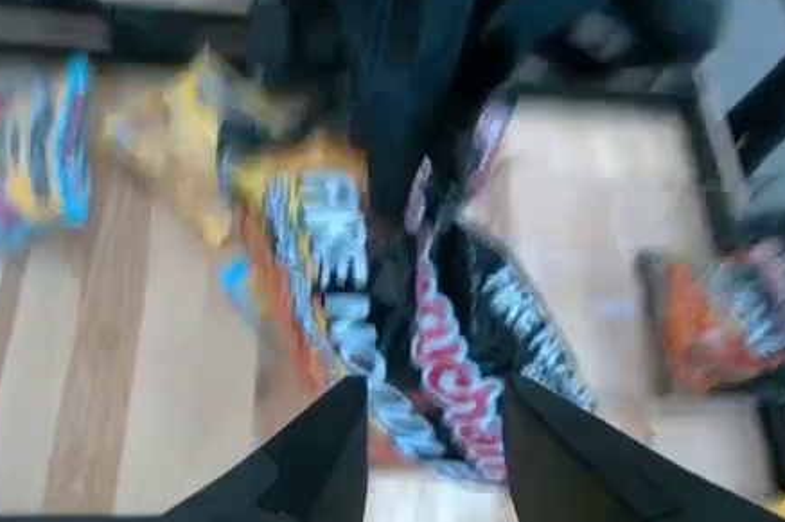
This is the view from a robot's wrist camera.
If you walked around to the far side and faced the camera, would the yellow packet located at [180, 110] be on your right or left relative to the dark red-black noodle packet located at [475, 361]?
Options: right | left
=> right
Counting pixel rows from the top of the image, which of the blue-yellow packet located at [8, 147] or the dark red-black noodle packet located at [475, 361] has the lower row index?
Options: the blue-yellow packet | the dark red-black noodle packet
=> the blue-yellow packet
Drawing a vertical divider line midway between the blue-yellow packet located at [8, 147] and the yellow packet located at [180, 110], which side of it is the blue-yellow packet located at [8, 147] on, left or right?
Options: right | left
=> left
Starting at the dark red-black noodle packet located at [475, 361] in the picture, which direction, right or left, leads horizontally to the blue-yellow packet located at [8, 147]?
Options: right | left
=> left
A horizontal line sweeps down the photo from the top edge. Which of the dark red-black noodle packet located at [475, 361] or the blue-yellow packet located at [8, 147] does it touch first?
Options: the dark red-black noodle packet | the blue-yellow packet
=> the blue-yellow packet
